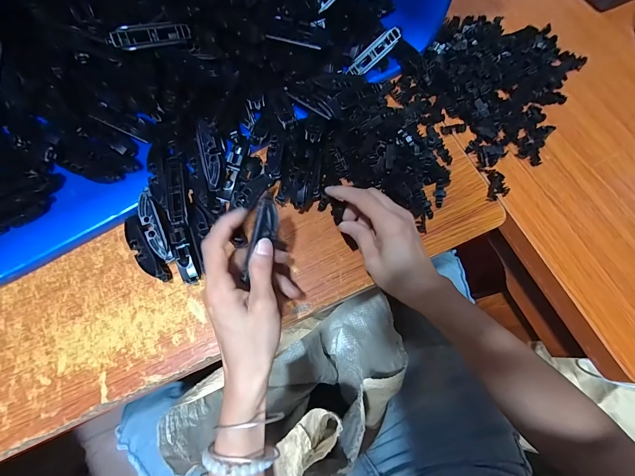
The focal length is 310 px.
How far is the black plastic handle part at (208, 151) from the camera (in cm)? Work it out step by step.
Endpoints: (200, 120), (216, 190)
True size ≈ 7.5 cm
Size in the image = √((216 - 200)² + (190 - 120)²) = 72 px
Depth = focal length · true size / size in the image = 310 · 7.5 / 72 = 32.3 cm
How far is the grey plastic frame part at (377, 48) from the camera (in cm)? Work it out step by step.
Endpoints: (350, 74), (400, 29)
True size ≈ 8.0 cm
Size in the image = √((400 - 350)² + (74 - 29)²) = 67 px
Depth = focal length · true size / size in the image = 310 · 8.0 / 67 = 37.0 cm
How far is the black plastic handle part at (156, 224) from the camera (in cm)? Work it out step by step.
Endpoints: (140, 193), (168, 262)
True size ≈ 7.6 cm
Size in the image = √((168 - 140)² + (262 - 193)²) = 74 px
Depth = focal length · true size / size in the image = 310 · 7.6 / 74 = 31.8 cm
